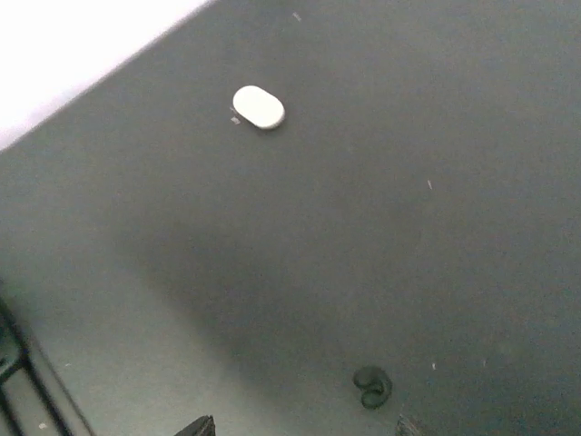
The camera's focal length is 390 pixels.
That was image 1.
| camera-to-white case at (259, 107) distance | 463 mm |
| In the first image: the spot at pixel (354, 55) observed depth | 505 mm |
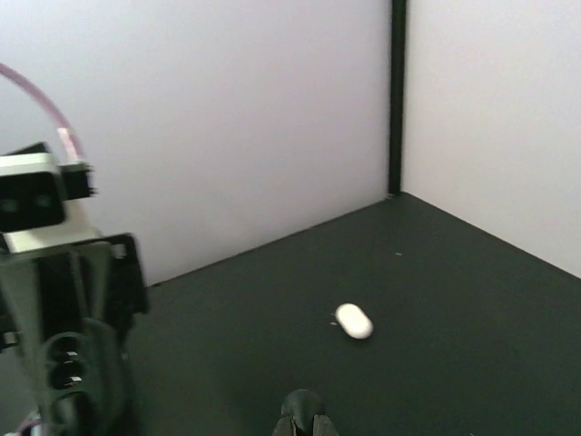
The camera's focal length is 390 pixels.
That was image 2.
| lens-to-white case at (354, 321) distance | 607 mm |
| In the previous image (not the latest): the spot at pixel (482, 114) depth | 401 mm |
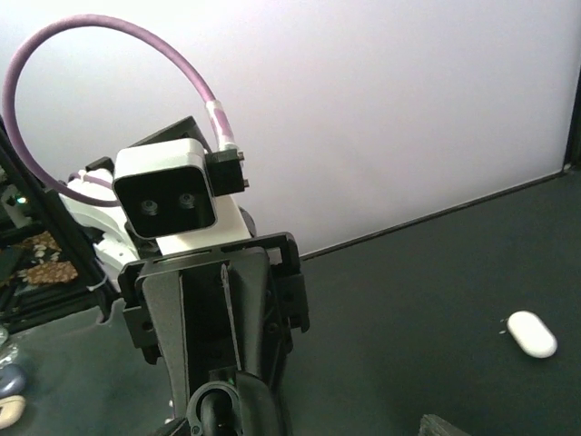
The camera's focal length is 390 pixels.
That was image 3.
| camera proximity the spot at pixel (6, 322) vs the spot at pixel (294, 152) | the spot at pixel (294, 152) |
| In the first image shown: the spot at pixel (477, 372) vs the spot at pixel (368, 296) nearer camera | the spot at pixel (477, 372) |
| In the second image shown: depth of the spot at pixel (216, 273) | 780 mm |
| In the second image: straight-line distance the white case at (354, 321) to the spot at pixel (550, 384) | 266 mm |
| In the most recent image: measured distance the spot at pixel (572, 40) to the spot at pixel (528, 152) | 214 mm |
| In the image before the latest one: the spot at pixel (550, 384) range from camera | 494 mm |
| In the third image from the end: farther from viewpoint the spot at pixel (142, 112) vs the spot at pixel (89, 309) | the spot at pixel (142, 112) |
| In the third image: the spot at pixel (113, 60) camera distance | 562 mm |
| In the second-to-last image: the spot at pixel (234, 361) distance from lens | 584 mm |
